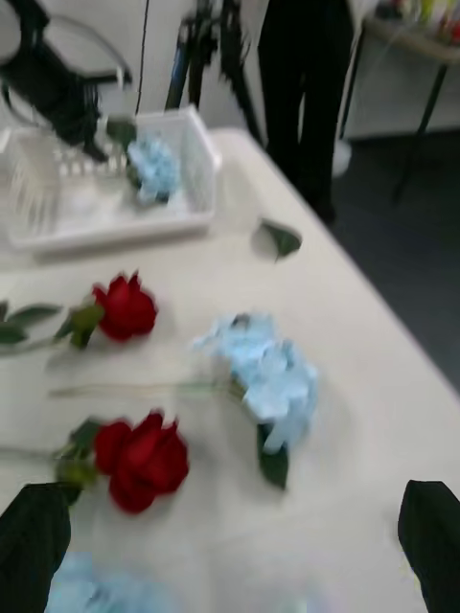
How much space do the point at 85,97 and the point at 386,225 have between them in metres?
1.676

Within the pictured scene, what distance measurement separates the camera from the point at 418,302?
5.020 ft

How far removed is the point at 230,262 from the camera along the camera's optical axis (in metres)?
0.609

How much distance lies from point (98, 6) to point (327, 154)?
1264mm

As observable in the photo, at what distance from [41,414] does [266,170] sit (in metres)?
0.642

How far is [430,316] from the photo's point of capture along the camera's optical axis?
147.6 centimetres

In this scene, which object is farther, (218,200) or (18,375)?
(218,200)

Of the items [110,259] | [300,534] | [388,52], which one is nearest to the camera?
[300,534]

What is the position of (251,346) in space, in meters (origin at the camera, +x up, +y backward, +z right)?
(-0.036, -0.358, 0.025)

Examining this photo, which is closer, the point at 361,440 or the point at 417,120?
the point at 361,440

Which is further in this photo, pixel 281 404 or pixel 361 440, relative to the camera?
pixel 361 440

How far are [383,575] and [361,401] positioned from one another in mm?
170

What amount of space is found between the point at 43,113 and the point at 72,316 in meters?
0.310

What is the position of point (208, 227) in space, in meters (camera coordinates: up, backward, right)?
(0.144, -0.676, -0.030)

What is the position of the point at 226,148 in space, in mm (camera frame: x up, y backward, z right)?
(376, -888, 3)

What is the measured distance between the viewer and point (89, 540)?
0.346 m

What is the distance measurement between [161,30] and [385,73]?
4.358ft

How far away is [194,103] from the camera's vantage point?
1.205 m

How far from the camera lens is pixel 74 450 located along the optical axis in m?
0.398

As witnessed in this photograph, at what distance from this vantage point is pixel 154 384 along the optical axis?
459 millimetres

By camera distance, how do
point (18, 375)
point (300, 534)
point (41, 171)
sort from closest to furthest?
point (300, 534) → point (18, 375) → point (41, 171)

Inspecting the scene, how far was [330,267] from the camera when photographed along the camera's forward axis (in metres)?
0.599

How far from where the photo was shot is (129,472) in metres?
0.336
